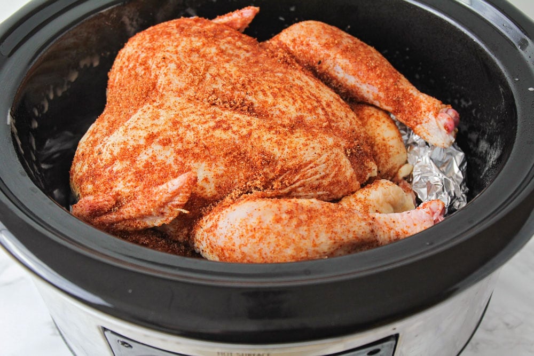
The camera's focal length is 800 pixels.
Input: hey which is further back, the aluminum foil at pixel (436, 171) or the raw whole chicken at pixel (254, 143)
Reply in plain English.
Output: It would be the aluminum foil.
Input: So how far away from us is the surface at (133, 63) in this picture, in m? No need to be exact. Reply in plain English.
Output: It's 0.52 meters away.
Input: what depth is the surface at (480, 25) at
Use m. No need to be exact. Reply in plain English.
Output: Maybe 0.53 meters.
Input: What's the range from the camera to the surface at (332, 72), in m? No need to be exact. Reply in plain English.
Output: Looks like 0.55 meters.
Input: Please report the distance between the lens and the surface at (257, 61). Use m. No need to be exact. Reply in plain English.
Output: The surface at (257, 61) sits about 0.52 meters away.
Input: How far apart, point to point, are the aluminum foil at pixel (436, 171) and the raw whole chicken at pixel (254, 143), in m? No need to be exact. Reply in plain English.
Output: They're about 0.15 meters apart.
